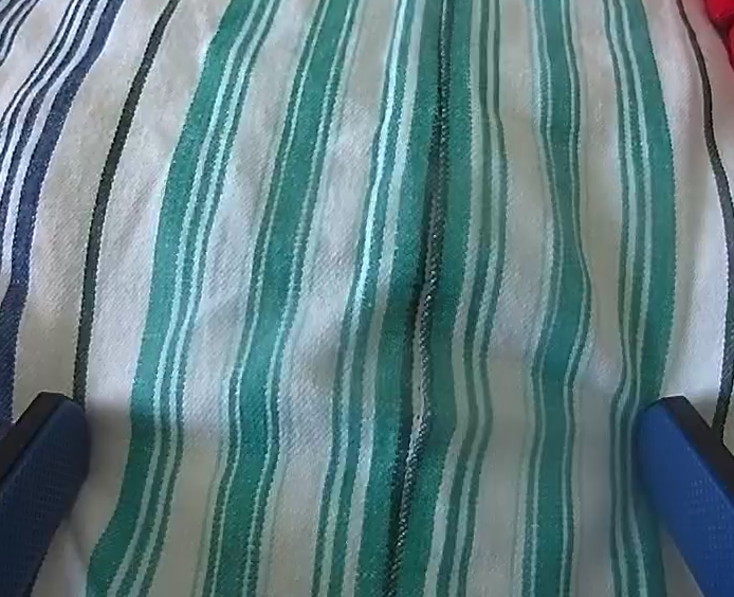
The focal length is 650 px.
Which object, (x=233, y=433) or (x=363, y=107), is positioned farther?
(x=363, y=107)

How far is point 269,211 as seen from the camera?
10.7 cm

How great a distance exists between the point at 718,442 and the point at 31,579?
3.81 inches

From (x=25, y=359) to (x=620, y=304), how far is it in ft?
0.318

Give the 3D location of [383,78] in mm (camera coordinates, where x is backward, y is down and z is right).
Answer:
(-121, -42, 3)

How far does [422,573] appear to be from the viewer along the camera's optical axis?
0.273 feet

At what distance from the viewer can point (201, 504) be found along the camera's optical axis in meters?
0.088

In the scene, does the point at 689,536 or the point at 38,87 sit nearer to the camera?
the point at 689,536

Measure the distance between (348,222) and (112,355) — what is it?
4.4 centimetres

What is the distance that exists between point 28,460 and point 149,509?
19 mm

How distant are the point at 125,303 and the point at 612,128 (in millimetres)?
94

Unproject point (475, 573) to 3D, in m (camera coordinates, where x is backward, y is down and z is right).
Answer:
(-0.083, 0.038, 0.015)

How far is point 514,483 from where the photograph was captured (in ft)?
0.290

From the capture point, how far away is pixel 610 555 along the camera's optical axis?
0.084 metres

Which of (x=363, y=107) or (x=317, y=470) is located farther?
(x=363, y=107)

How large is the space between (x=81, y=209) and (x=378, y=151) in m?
0.054

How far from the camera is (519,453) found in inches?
3.56

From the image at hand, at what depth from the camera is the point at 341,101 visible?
0.118 meters

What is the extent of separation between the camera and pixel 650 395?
95 mm

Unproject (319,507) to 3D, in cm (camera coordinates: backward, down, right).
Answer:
(-8.7, 2.9, -0.6)

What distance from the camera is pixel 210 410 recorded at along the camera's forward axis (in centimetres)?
9.3
